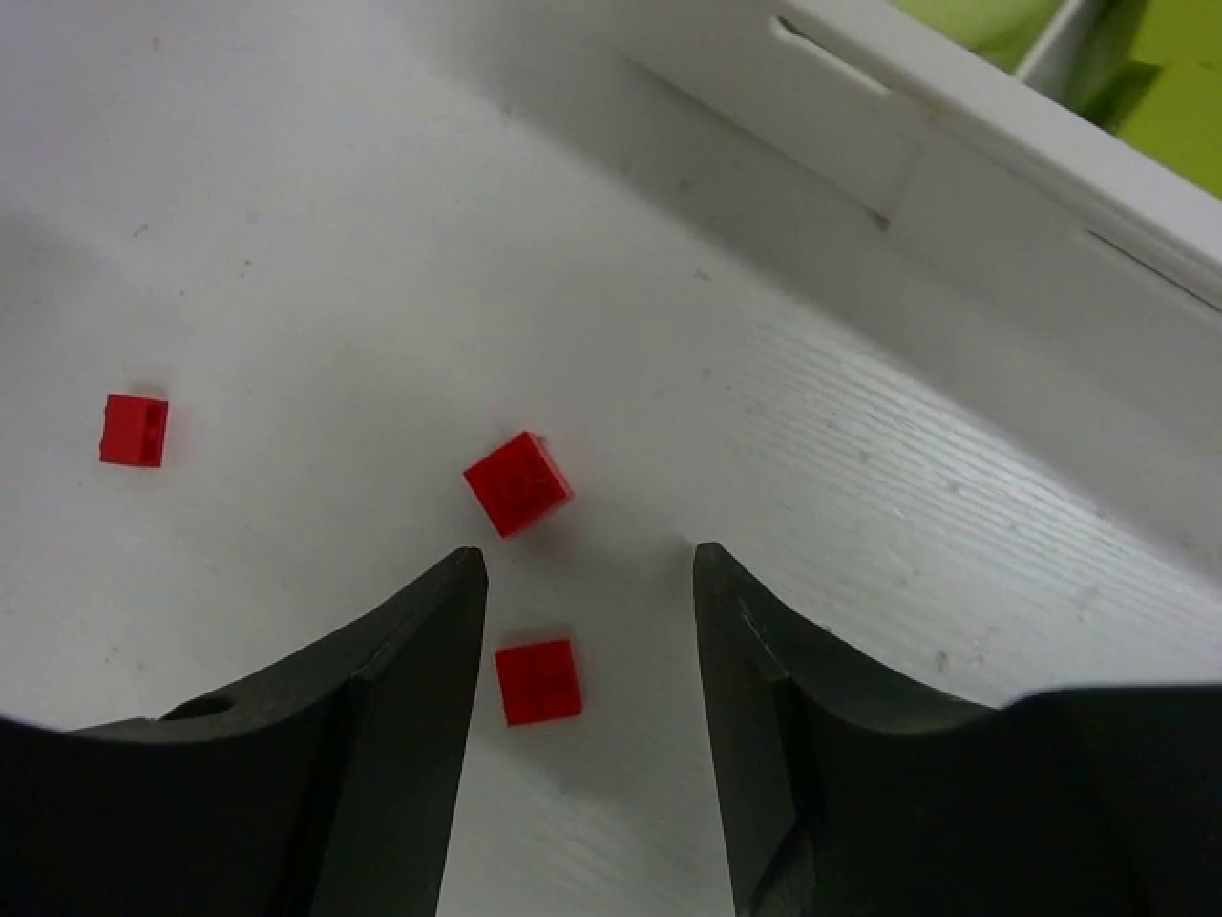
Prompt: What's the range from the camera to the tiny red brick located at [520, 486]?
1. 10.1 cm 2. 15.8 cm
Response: 2.

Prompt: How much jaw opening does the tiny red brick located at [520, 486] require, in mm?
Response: 17 mm

